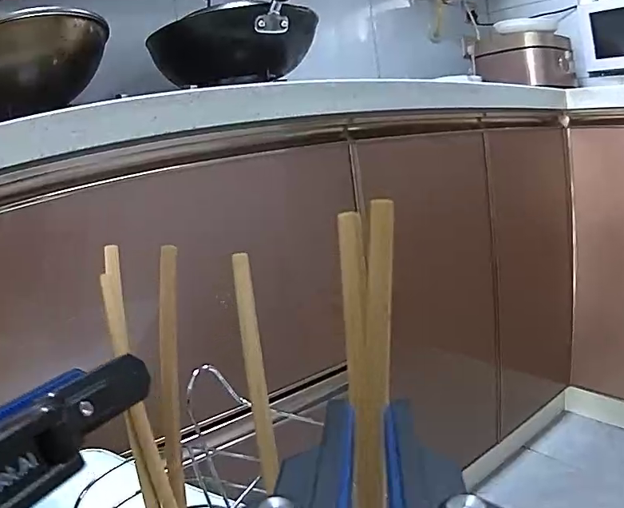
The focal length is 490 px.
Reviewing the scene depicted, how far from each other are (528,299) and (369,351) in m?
0.890

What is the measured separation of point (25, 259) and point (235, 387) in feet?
0.949

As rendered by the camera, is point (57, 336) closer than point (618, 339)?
Yes

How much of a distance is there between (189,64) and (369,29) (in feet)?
2.355

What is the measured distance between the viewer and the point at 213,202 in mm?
538

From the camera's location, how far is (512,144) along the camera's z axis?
32.47 inches

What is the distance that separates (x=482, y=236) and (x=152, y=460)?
0.721m

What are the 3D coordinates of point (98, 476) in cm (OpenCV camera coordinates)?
(-21.0, 20.6, 40.3)

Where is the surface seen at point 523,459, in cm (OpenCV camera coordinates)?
(47.2, 46.5, 96.3)

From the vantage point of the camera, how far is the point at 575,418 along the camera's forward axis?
1059 millimetres

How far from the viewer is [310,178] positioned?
0.604 m

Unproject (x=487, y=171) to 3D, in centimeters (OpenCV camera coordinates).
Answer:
(29.8, -14.5, 79.4)

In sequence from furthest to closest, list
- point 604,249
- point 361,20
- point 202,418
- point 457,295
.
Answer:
point 361,20
point 604,249
point 457,295
point 202,418

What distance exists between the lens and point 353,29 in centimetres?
127.9

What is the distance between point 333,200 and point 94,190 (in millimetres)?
298

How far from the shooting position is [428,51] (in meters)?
1.433

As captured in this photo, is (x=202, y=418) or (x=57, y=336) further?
(x=202, y=418)

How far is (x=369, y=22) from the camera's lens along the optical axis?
1.307 meters

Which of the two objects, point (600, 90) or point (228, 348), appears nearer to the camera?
point (228, 348)

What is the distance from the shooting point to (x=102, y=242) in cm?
47.4

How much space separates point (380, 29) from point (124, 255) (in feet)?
3.724

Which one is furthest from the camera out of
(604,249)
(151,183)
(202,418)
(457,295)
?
(604,249)

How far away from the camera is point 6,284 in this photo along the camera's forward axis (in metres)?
0.420
